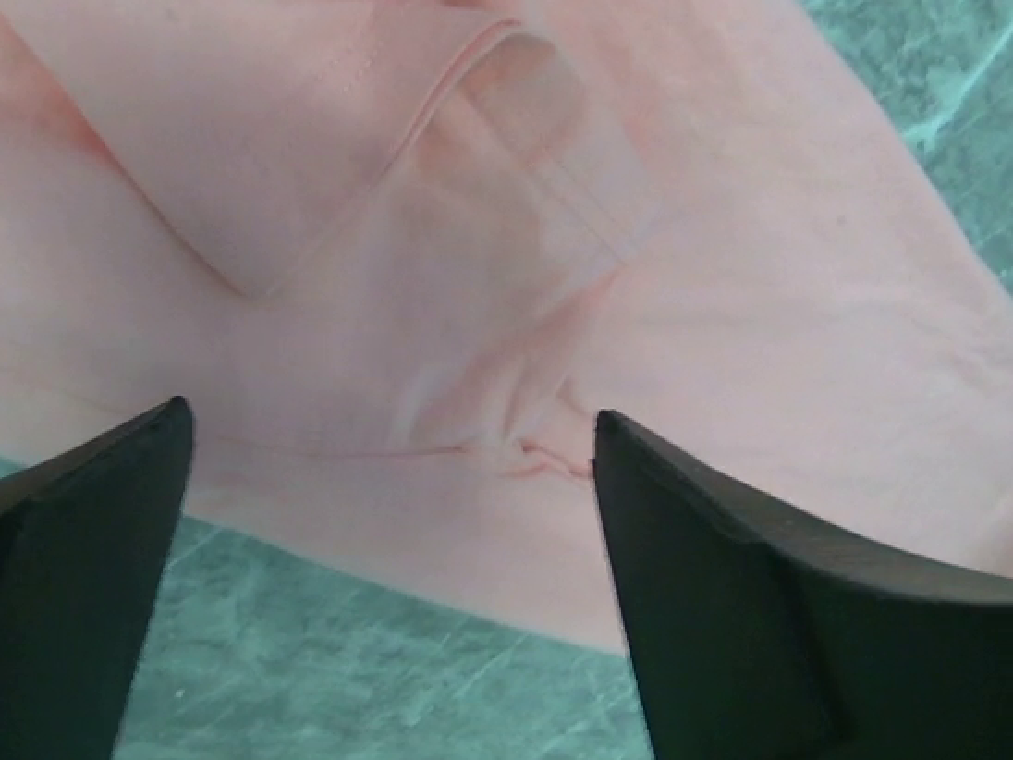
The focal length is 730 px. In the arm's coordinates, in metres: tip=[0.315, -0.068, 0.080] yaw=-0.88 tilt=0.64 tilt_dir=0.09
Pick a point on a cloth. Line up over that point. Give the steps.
Cloth: pixel (414, 180)
Spot straight below the gripper: (306, 318)
Offset right in the picture ≈ 0.033 m
Offset up in the picture ≈ 0.038 m
Picture right, in the arm's axes = (cos(yaw), sin(yaw)) = (cos(-0.88), sin(-0.88)) = (0.637, -0.771)
Picture up, in the arm's axes = (-sin(yaw), cos(yaw)) = (0.771, 0.637)
Move = offset right × picture right + offset up × picture up = 0.033 × (0.637, -0.771) + 0.038 × (0.771, 0.637) = (0.050, -0.001) m
Target = tip + move = (0.315, -0.068) + (0.050, -0.001) = (0.365, -0.069) m
Distance to move = √(0.050² + (-0.001)²) = 0.050 m
Lined up before the move (within 0.02 m)? 0.050 ≥ 0.02, so no
